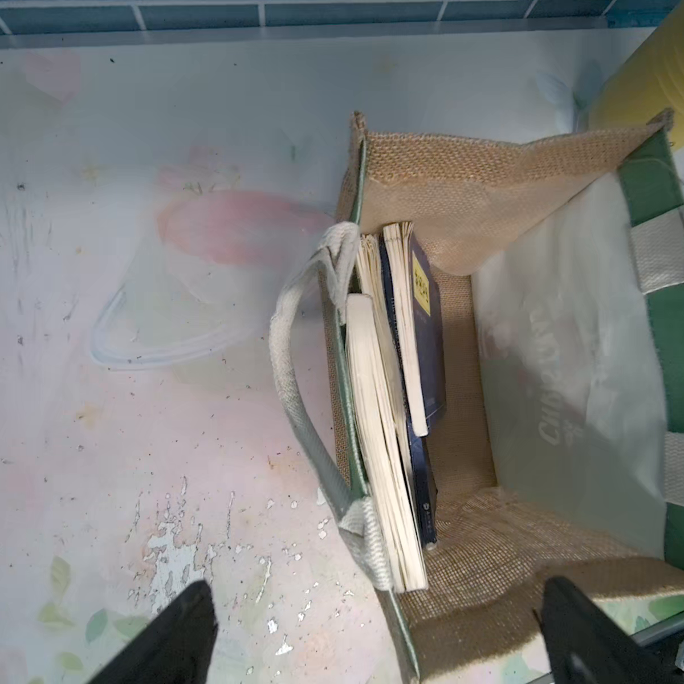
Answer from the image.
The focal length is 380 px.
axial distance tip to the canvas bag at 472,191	17.8 centimeters.
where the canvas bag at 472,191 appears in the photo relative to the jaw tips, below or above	Above.
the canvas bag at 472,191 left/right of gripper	Right.
